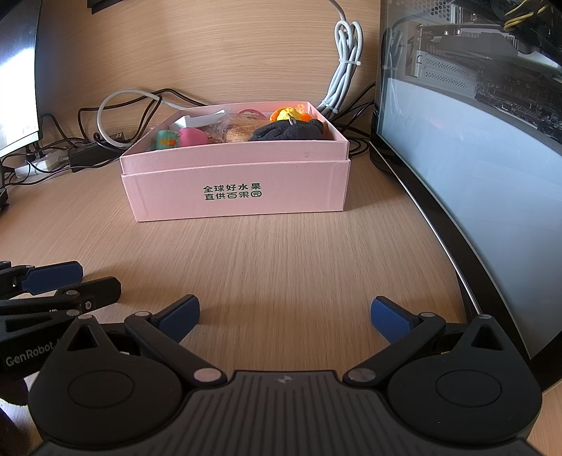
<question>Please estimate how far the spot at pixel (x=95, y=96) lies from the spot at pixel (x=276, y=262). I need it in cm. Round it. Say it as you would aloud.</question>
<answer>Forty-nine centimetres.</answer>
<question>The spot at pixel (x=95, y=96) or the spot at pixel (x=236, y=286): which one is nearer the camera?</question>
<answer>The spot at pixel (x=236, y=286).</answer>
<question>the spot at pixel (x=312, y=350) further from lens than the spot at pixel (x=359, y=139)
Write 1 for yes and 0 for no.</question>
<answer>0</answer>
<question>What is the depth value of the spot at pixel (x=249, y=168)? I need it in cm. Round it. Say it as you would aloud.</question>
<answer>Twenty centimetres.</answer>
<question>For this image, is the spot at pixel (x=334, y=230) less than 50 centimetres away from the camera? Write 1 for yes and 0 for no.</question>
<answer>1</answer>
